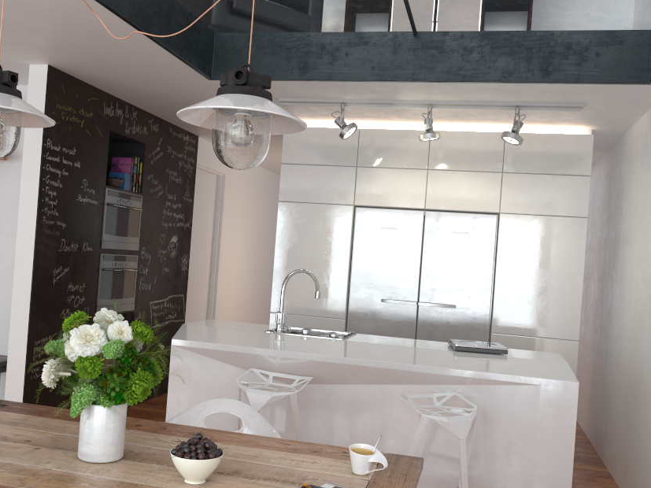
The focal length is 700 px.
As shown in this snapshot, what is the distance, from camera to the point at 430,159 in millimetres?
5477

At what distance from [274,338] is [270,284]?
221 inches

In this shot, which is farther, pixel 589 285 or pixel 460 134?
pixel 589 285

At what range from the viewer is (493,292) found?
17.6 ft

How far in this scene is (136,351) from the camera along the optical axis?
2.01 m

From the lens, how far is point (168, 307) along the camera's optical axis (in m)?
6.50

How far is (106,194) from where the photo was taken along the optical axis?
5305 mm

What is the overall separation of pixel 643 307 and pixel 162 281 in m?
3.99

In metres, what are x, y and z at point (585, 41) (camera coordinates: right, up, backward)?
(1.50, 1.17, -4.09)

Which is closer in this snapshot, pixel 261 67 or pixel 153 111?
pixel 261 67

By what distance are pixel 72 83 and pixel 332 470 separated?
12.1 ft

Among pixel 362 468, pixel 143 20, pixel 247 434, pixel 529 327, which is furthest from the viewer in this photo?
pixel 529 327

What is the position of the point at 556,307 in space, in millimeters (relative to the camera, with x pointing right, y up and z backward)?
(1724, -473, -5226)

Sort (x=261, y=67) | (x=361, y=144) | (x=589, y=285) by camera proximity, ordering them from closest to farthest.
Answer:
(x=261, y=67) < (x=361, y=144) < (x=589, y=285)

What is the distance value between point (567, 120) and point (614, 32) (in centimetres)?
111

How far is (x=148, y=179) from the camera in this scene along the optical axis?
596 cm

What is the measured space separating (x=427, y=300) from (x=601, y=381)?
1569 mm

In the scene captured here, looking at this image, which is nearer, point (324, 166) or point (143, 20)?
point (143, 20)

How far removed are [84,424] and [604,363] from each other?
15.0 ft

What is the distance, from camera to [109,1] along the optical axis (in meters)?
3.33

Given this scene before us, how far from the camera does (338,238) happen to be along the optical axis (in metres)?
5.61

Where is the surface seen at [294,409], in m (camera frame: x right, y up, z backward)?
(-0.16, -0.82, -3.43)

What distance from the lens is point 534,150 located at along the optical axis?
5.31 m
